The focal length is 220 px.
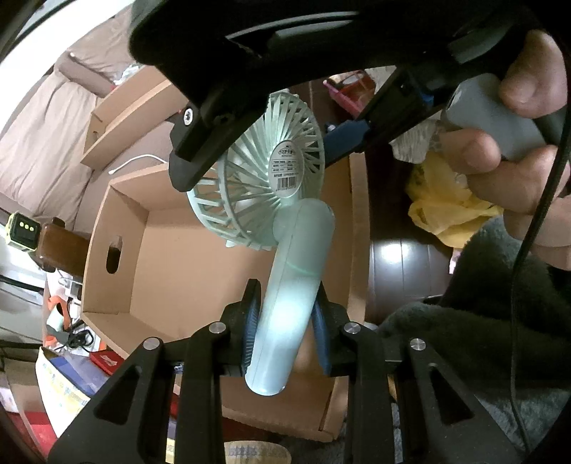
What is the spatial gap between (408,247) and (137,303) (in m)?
0.704

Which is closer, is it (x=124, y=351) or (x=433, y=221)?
(x=124, y=351)

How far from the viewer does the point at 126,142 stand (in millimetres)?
407

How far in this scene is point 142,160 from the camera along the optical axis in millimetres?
382

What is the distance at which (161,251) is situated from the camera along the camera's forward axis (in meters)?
0.291

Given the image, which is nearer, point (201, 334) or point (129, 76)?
point (201, 334)

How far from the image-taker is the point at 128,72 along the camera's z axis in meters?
0.405

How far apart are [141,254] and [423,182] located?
69.1 cm

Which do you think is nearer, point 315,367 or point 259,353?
point 259,353

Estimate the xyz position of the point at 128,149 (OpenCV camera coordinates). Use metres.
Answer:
(-0.385, -0.198, 0.418)

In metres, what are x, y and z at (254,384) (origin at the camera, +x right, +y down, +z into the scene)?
(-0.015, 0.080, 0.091)

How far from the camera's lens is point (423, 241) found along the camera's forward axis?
59.3 cm

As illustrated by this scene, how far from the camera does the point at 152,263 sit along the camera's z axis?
29.0cm

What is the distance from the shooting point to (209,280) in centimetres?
26.0

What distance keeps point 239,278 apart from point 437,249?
63.0 cm

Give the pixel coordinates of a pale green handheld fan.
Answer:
(282, 214)

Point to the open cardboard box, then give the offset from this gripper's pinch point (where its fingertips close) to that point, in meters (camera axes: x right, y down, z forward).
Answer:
(117,199), offset (-0.237, -0.077, 0.117)

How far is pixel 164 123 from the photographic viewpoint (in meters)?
0.404

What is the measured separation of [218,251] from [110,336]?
0.604 feet
